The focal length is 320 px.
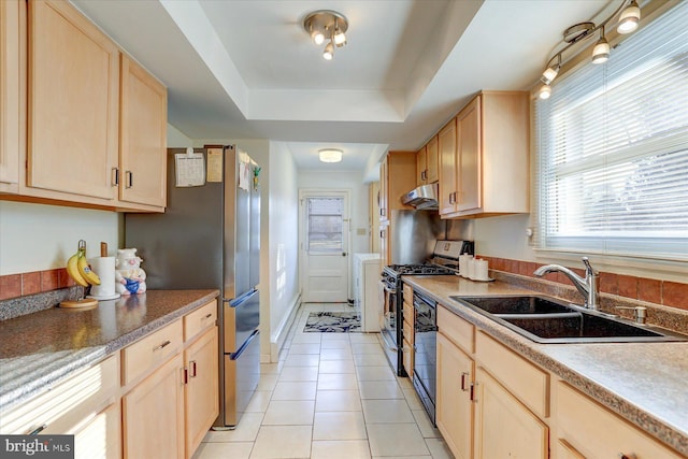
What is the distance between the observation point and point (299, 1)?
64.3 inches

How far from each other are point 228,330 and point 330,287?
388cm

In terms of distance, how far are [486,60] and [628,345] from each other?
1.43 m

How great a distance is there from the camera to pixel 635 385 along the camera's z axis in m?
0.77

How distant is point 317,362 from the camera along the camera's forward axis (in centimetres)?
316

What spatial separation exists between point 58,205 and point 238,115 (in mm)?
1326

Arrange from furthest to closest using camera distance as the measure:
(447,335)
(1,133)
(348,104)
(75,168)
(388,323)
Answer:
1. (388,323)
2. (348,104)
3. (447,335)
4. (75,168)
5. (1,133)

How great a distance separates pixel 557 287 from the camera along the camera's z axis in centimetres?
177

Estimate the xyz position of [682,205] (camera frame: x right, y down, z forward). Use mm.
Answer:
(1242, -87, 1185)

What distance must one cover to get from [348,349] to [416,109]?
8.32 feet

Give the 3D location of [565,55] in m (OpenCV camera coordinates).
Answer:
(1.16, -0.91, 1.69)

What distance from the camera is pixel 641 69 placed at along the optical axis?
133 centimetres

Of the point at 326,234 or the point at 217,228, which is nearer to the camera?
the point at 217,228

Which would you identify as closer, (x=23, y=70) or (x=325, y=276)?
(x=23, y=70)

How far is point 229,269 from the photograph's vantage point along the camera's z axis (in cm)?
206

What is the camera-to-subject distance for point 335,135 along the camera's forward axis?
2971 millimetres

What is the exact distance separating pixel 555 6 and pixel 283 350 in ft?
11.3

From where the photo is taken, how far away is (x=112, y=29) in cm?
144

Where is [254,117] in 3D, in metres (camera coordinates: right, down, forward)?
(-0.71, -0.89, 2.56)

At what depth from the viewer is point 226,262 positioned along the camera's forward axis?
2.05 metres

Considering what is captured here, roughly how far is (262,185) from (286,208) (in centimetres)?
126

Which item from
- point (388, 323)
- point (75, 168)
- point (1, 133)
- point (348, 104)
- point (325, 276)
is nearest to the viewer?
point (1, 133)

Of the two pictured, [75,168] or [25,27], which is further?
[75,168]
